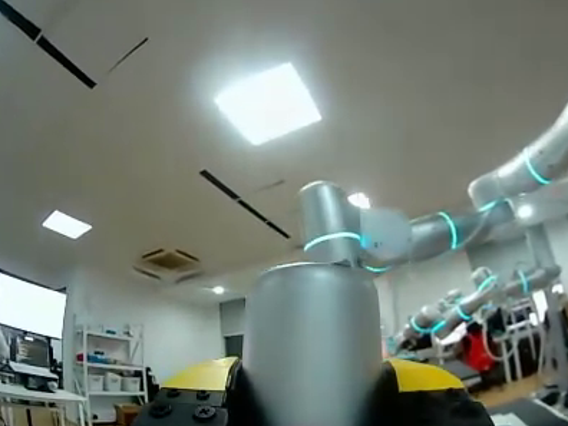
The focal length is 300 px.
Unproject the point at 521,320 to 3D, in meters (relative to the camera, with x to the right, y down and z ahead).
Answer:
(3.819, 1.720, 3.588)

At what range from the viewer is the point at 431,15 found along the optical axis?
1442mm

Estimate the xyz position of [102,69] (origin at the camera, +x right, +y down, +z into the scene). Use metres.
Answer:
(-1.227, -0.958, 1.593)

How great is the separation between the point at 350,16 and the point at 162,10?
1095mm

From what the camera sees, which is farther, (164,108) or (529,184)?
(164,108)

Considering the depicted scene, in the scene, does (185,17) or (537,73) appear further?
(537,73)

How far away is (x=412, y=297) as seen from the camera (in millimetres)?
4726

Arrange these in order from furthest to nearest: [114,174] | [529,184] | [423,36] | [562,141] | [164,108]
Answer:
[114,174] > [164,108] > [423,36] > [529,184] > [562,141]

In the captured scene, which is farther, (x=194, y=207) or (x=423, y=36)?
(x=194, y=207)

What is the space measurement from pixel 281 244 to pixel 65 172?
2.850 meters

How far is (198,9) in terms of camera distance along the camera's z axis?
1397 mm

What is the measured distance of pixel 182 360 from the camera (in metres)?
5.089

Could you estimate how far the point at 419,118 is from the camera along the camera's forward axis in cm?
225.1

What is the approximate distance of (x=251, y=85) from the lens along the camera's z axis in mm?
1876

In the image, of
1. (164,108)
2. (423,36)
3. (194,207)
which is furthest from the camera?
(194,207)

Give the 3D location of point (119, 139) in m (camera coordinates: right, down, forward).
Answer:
(-1.360, -0.611, 2.192)

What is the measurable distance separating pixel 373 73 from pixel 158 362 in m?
5.393

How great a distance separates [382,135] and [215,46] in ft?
5.034

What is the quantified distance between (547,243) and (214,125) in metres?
5.618

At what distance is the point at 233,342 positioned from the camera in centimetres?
579.0

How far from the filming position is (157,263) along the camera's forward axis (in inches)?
172.11

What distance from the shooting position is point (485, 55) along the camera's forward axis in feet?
5.375

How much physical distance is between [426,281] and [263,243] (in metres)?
2.920
